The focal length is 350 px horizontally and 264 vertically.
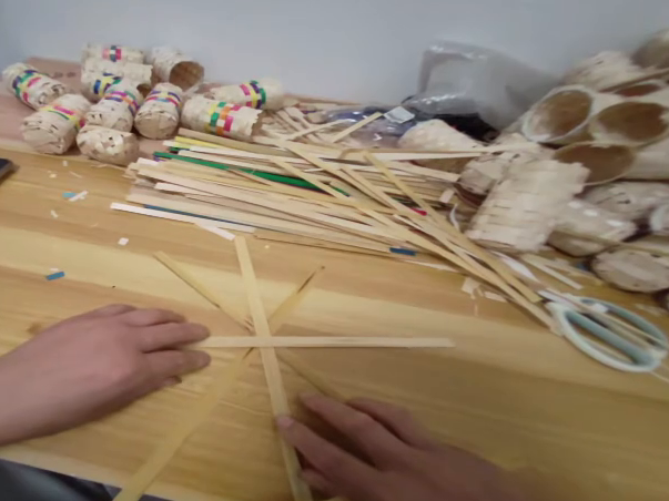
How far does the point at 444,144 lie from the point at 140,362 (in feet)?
1.692

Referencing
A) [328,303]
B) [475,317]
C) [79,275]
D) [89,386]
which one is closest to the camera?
[89,386]

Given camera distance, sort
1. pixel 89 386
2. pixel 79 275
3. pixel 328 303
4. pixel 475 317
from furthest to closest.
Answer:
1. pixel 475 317
2. pixel 328 303
3. pixel 79 275
4. pixel 89 386

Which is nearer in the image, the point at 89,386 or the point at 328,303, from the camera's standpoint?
the point at 89,386

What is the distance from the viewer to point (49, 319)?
0.712ft

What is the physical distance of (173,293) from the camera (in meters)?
0.279

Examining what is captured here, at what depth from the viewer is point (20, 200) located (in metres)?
0.285

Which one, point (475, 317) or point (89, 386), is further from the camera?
point (475, 317)

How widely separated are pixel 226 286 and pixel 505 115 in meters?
0.571

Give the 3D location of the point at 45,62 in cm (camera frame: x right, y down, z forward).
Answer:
(-51.6, -47.4, 51.5)

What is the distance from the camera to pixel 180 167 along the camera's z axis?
0.384 m

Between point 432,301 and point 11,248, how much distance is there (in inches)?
15.90

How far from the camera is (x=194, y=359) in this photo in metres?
0.221

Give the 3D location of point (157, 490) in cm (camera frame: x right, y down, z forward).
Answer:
(-9.9, 18.9, 18.1)

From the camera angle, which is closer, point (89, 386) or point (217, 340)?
point (89, 386)

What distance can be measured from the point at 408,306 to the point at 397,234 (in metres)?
0.103

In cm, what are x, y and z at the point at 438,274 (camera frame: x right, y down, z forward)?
(9.4, 3.3, 42.2)

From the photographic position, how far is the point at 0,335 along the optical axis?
19.2 cm

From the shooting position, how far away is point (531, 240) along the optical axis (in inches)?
16.94

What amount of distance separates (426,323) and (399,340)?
1.55 inches

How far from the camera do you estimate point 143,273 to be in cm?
28.1

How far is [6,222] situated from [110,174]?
14.5 centimetres

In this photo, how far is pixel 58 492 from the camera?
269mm
